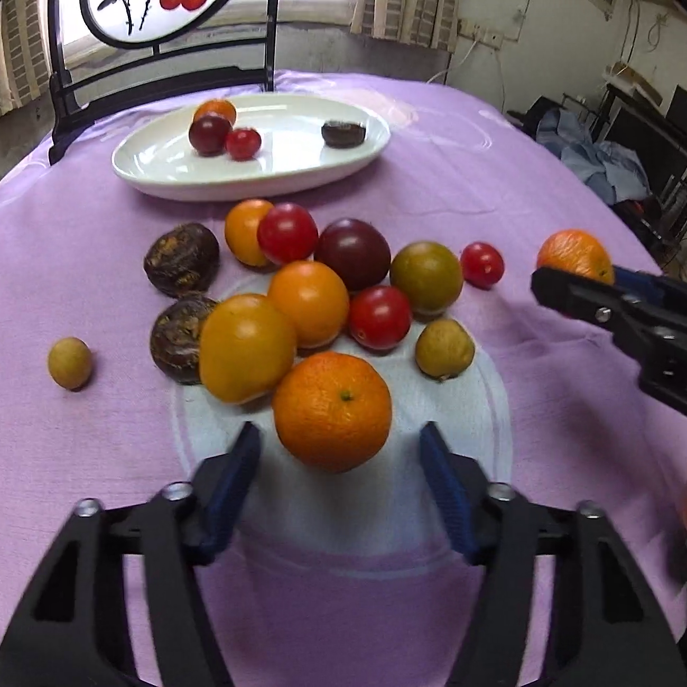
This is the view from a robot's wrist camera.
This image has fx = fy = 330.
Q: In standard pixel coordinates, does the orange located at (332,406) have a larger x-coordinate than the dark brown wrinkled fruit located at (183,263)?
A: Yes.
Q: Keeping the small yellow fruit located at (71,363) visible while masking the dark brown wrinkled fruit located at (183,263), from which side of the image should a card slide in: right or left?
A: Right.
Q: To widen the gap between the orange located at (332,406) and the small yellow fruit located at (71,363) by nudging only the small yellow fruit located at (71,363), which side of the small yellow fruit located at (71,363) do you touch, right or left, in the camera's view?
A: Right.
